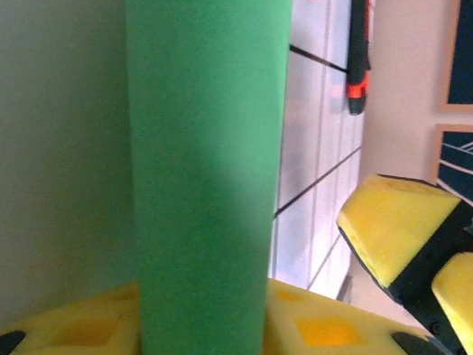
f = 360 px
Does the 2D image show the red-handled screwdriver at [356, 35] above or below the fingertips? In the 2D image, the red-handled screwdriver at [356, 35] is above the fingertips.
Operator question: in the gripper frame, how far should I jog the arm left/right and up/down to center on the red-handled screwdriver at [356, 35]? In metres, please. To center the red-handled screwdriver at [356, 35] on the tool axis, the gripper moves 0.156 m right and 0.029 m up.
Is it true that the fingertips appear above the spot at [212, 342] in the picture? Yes.
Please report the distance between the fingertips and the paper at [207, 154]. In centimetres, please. The distance from the fingertips to the paper at [207, 154] is 6.0 cm.
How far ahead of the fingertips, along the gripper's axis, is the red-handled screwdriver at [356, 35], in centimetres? Ignoring sideways offset, the red-handled screwdriver at [356, 35] is ahead of the fingertips along the approach axis by 31.7 cm.
